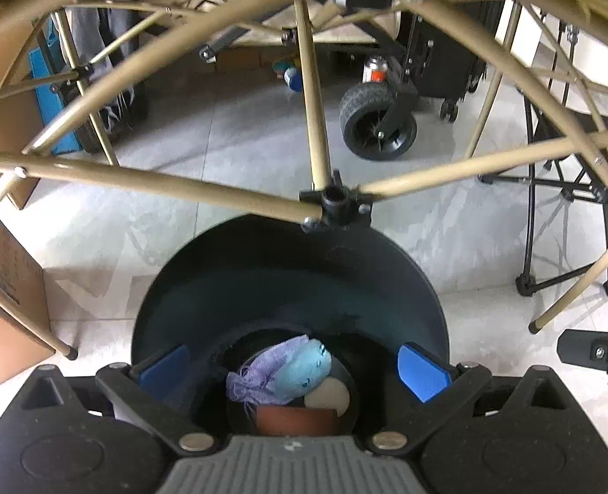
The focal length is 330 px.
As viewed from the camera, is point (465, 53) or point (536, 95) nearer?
point (536, 95)

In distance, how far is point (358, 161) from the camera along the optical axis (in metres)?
0.734

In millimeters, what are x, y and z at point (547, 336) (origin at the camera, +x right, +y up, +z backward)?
(462, -161, -481)

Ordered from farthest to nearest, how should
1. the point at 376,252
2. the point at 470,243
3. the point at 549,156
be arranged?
the point at 470,243 → the point at 376,252 → the point at 549,156

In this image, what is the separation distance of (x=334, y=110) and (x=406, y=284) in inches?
29.04

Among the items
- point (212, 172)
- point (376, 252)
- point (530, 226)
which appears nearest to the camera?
point (376, 252)

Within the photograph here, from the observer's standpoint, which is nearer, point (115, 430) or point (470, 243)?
point (115, 430)

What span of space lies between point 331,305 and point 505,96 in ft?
4.153

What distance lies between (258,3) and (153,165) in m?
0.712

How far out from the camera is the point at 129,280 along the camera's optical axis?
21.20 inches

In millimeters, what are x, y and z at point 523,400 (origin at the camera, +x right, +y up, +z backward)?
(58, -39, -66)

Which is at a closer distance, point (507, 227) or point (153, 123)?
point (507, 227)

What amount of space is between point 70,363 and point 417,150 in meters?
0.882

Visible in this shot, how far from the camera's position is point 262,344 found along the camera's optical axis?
1.432ft

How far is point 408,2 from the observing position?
0.105 meters

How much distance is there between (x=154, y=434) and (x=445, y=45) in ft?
2.556

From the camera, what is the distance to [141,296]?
0.521 m

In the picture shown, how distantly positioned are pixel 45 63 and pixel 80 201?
0.375 metres

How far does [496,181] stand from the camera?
0.729 m

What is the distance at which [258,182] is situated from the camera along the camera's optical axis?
2.255ft

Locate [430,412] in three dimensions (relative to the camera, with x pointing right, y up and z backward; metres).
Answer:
(0.031, -0.040, -0.068)

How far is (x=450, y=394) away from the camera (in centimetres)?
7.6

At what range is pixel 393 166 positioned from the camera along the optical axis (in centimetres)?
72.9
